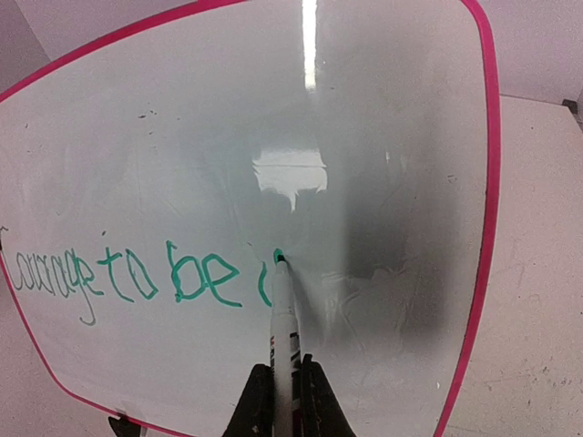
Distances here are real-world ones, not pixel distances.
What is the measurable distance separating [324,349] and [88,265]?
146 mm

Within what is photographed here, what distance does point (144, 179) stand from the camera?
13.9 cm

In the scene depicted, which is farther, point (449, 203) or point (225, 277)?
point (225, 277)

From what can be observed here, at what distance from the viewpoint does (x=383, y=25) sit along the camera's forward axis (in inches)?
3.90

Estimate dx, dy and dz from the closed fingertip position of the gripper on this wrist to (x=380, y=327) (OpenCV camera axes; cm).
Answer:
(4.2, -0.1, 4.3)

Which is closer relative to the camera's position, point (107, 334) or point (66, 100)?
point (66, 100)

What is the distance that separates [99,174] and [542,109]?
22.49 inches

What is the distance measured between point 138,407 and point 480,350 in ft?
0.951

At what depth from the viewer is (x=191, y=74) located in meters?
0.119

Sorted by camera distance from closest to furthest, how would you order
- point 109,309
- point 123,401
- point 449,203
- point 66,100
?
point 449,203
point 66,100
point 109,309
point 123,401

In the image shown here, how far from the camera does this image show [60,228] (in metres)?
0.163

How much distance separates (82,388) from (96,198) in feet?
0.662

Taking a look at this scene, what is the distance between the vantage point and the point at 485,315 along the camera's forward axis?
23.5 cm

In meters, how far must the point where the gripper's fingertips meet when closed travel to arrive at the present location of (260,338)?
0.061

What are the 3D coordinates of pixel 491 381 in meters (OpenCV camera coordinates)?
(0.174, 0.136, 0.201)

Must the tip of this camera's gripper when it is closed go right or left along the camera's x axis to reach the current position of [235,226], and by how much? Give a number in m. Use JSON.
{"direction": "left", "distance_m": 0.024}

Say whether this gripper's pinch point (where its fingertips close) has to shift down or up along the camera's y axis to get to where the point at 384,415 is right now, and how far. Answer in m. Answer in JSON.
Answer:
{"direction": "down", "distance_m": 0.065}

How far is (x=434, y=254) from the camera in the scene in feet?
0.400

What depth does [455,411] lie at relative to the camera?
197 mm

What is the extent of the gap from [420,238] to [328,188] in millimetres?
44

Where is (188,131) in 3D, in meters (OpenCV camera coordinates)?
(-0.042, -0.038, 0.128)

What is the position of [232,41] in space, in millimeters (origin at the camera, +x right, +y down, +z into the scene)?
(-21, -72, 112)

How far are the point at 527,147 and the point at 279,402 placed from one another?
0.441m

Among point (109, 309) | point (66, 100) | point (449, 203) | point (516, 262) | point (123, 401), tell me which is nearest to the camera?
point (449, 203)

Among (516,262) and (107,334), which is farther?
(516,262)

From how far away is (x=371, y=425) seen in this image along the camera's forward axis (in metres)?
0.160

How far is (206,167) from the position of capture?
0.430 feet
